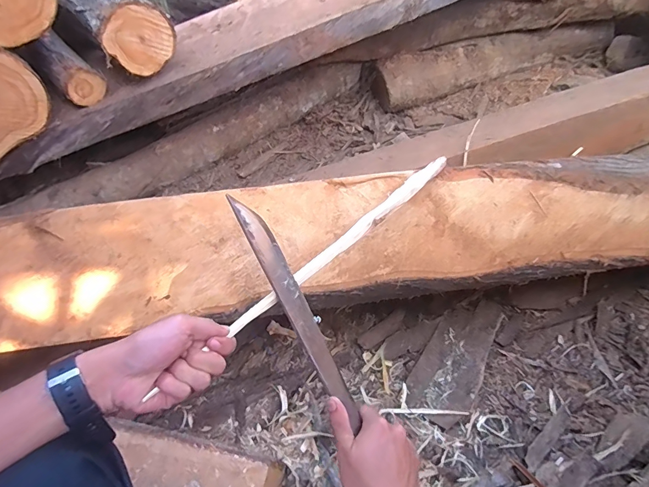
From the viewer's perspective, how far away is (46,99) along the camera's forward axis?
40.39 inches

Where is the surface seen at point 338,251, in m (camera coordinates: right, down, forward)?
(0.019, 0.011, 0.548)

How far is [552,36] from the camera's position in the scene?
1.62 meters

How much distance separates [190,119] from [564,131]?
4.172 ft

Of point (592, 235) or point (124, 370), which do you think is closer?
point (124, 370)

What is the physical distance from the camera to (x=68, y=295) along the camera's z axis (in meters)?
0.79

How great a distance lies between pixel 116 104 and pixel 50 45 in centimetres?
25.5

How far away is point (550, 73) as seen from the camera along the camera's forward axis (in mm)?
1653

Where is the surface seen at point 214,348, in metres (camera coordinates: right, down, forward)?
(-0.110, 0.104, 0.385)

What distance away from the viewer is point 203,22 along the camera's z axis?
125.6 cm

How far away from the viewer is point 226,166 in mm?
1461

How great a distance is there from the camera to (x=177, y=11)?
1.34 meters

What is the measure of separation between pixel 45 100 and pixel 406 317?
3.660ft

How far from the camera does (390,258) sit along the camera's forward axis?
2.756 ft

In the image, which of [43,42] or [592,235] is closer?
[592,235]

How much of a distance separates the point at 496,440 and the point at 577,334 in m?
0.35

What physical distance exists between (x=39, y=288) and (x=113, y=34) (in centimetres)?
63.5

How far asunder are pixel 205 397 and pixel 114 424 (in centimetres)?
24.5

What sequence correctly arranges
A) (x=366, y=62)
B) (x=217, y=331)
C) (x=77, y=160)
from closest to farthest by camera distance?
1. (x=217, y=331)
2. (x=77, y=160)
3. (x=366, y=62)

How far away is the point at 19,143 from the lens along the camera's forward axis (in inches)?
40.78

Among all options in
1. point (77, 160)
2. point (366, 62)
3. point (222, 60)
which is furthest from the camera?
point (366, 62)

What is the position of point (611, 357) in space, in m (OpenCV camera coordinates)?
(0.674, 0.267, 0.914)

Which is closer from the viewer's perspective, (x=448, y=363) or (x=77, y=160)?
(x=448, y=363)
